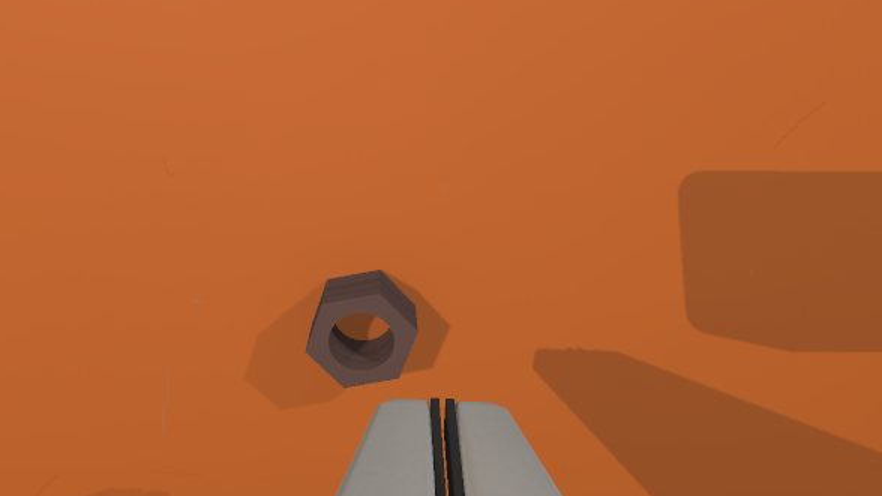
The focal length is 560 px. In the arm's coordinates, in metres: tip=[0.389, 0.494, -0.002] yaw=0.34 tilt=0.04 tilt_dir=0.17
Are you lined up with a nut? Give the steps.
Nut: pixel (362, 354)
Where the gripper would land: (422, 270)
Offset right in the image ~ -0.011 m
Offset up in the image ~ -0.017 m
Image right, in the arm's axes = (cos(yaw), sin(yaw)) = (cos(0.34), sin(0.34)) = (0.943, 0.333)
Image up, in the arm's axes = (-sin(yaw), cos(yaw)) = (-0.333, 0.943)
Move = offset right * image right + offset up * image up = -0.011 * (0.943, 0.333) + (-0.017) * (-0.333, 0.943) = (-0.005, -0.020) m
Goal = tip + move = (0.389, 0.494) + (-0.005, -0.020) = (0.384, 0.474) m
Distance to move = sqrt((-0.005)**2 + (-0.020)**2) = 0.021 m
Lined up (within 0.02 m)? 0.021 >= 0.02, so no
